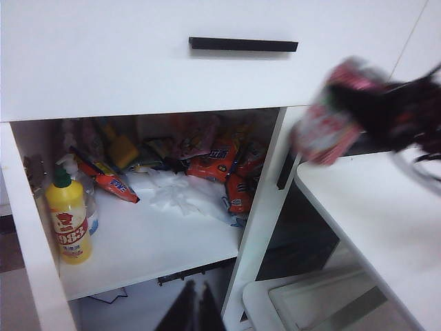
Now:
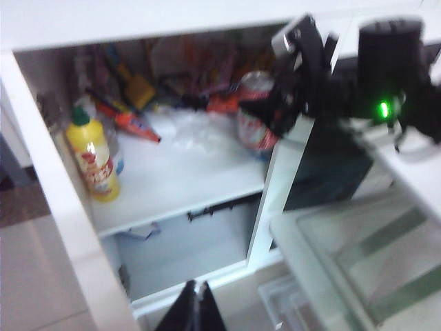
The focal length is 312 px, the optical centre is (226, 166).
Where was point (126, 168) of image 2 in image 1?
[100, 228]
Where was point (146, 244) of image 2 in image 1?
[112, 309]
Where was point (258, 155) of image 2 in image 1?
[234, 221]
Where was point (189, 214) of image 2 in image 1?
[159, 279]
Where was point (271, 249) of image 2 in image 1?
[243, 320]
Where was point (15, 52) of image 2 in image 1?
[11, 122]
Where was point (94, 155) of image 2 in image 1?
[70, 216]
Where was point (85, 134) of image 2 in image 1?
[65, 196]
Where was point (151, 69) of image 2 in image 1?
[136, 131]
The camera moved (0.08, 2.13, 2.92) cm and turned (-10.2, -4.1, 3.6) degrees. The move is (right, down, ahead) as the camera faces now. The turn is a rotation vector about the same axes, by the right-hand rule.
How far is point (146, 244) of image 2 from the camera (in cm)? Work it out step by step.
Same point in image 1: (112, 309)
Lens distortion: small
Corrected for the turn = (112, 309) rotated by (10.2, 4.1, -3.6) degrees = (150, 249)
Parallax in y = 249 − 244 = 5 px, too small to triangulate
Depth ≈ 105.1 cm
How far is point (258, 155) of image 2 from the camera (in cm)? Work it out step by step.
Same point in image 1: (234, 221)
Lens distortion: small
Corrected for the turn = (234, 221) rotated by (10.2, 4.1, -3.6) degrees = (258, 164)
Parallax in y = 164 − 155 = 9 px, too small to triangulate
Depth ≈ 79.3 cm
